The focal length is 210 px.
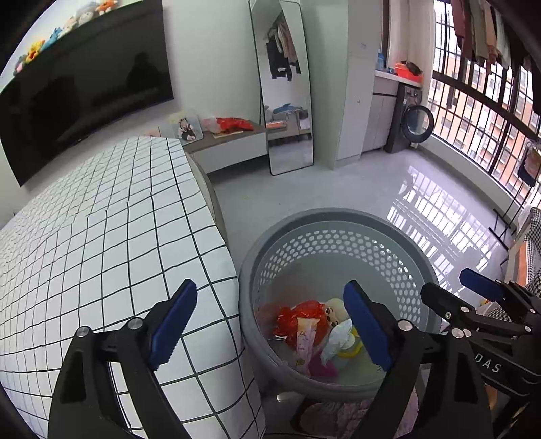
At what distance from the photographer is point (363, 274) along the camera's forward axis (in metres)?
0.34

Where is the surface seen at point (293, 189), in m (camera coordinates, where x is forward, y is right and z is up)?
(1.475, 0.161, 0.266)

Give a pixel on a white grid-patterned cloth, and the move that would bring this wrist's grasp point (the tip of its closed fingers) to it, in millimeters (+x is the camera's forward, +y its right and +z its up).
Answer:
(101, 236), offset (107, -257, 18)

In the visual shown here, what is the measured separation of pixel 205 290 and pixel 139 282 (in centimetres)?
8.4

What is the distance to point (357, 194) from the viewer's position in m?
1.45

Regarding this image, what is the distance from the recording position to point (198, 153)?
1.20 m

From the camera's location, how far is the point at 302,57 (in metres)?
1.16

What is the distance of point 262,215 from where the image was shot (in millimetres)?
1295

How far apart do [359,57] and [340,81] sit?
0.26 metres

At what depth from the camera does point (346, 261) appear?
35.3 cm

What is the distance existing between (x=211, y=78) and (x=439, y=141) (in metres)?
2.59

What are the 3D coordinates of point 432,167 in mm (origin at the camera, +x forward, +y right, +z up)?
(1821, 1901, 688)

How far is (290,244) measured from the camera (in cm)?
31.0

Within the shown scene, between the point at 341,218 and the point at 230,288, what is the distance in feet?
0.65

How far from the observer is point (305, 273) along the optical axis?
0.37 meters

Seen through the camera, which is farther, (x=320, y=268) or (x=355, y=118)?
(x=355, y=118)

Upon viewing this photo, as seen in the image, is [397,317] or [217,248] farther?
[397,317]

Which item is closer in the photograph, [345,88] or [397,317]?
[397,317]
